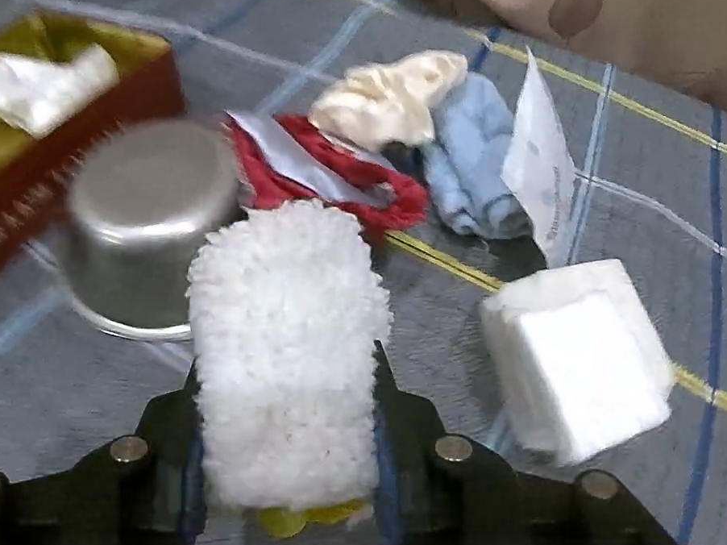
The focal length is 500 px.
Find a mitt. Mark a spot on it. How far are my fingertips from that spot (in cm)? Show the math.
Where the fingertips would meet: pixel (295, 364), depth ≈ 12.9 cm
Mitt: pixel (286, 358), depth ≈ 9.7 cm
Forward = object depth - fingertip depth = 9.7 - 12.9 = -3.2 cm
Right of the fingertips ≈ -0.2 cm
Down from the fingertips ≈ -1.0 cm
Straight-line distance = sqrt(forward^2 + right^2 + down^2) = sqrt((-3.2)^2 + (-0.2)^2 + (-1.0)^2) = 3.4 cm
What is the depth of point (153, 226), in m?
0.202
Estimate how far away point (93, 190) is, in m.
0.217
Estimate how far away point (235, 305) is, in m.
0.106
